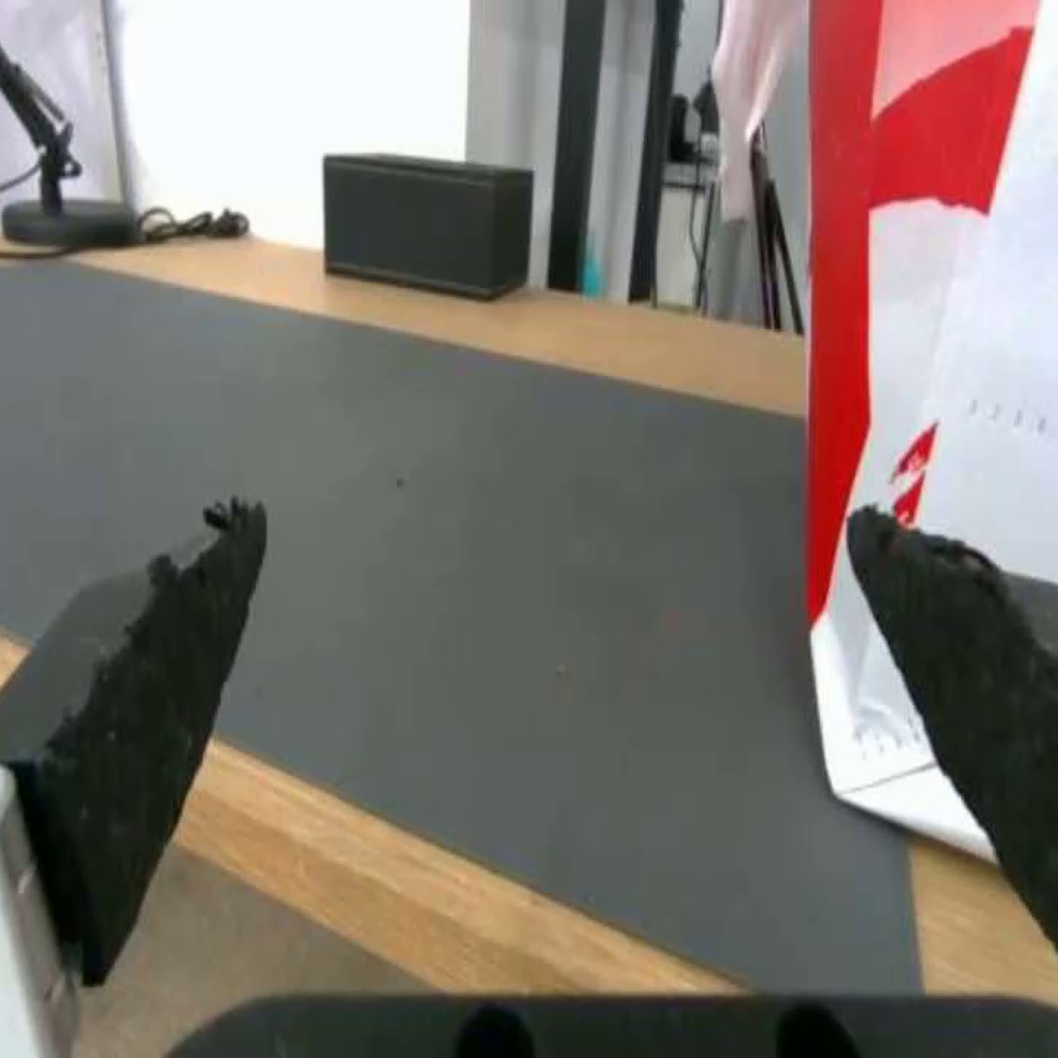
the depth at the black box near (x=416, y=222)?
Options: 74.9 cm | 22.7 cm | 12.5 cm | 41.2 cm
74.9 cm
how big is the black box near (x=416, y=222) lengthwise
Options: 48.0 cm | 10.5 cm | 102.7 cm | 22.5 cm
22.5 cm
